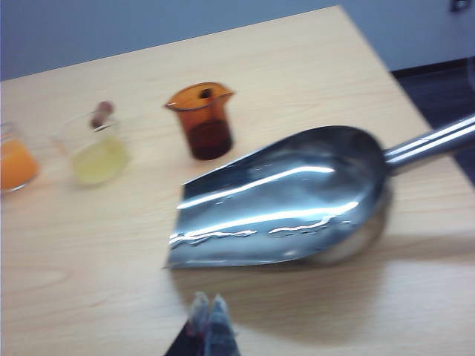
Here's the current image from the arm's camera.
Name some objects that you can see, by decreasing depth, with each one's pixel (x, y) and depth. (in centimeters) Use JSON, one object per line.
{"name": "glass of orange liquid", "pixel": [18, 167], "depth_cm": 38.1}
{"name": "clear glass cup", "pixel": [95, 150], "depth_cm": 36.3}
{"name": "amber glass beaker", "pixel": [200, 108], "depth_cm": 31.3}
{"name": "metal scoop", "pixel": [321, 192], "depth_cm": 26.1}

